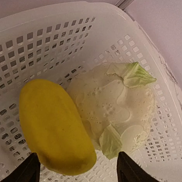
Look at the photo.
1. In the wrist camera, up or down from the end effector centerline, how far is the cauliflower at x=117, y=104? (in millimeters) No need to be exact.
up 18 millimetres
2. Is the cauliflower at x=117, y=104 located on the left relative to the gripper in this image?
no
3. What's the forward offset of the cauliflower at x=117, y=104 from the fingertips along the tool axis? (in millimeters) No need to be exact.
approx. 53 millimetres
